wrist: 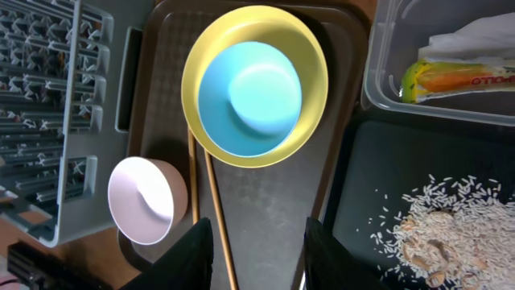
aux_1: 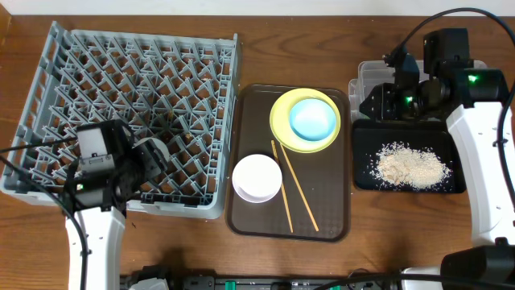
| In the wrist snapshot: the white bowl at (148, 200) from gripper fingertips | 0.347 metres |
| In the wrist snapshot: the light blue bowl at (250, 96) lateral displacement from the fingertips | left by 0.007 metres |
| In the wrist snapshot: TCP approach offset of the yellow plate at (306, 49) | 0.231 metres |
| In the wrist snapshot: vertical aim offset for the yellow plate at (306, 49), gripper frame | up by 0.047 metres |
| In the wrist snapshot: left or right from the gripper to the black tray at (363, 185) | right |
